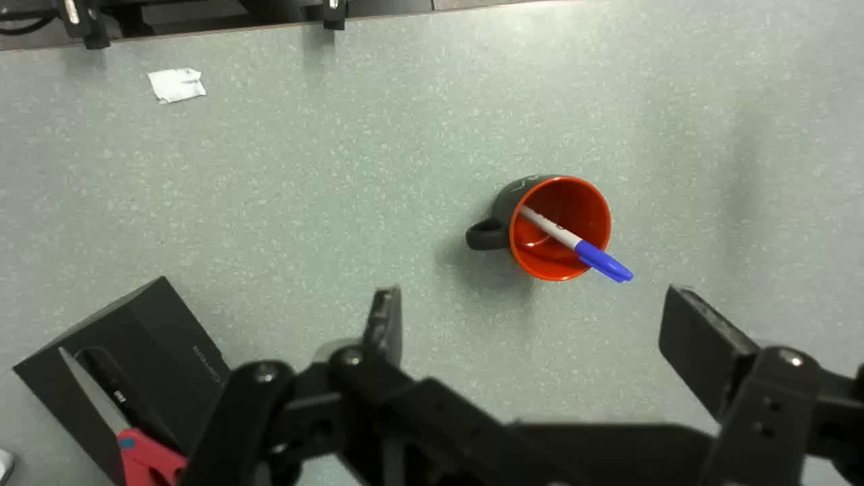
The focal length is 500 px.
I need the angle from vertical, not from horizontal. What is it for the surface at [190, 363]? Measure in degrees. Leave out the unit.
1
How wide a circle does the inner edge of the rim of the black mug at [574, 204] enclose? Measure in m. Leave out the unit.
0.08
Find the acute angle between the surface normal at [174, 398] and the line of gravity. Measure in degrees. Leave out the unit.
3
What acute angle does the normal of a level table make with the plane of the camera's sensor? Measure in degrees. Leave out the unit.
73
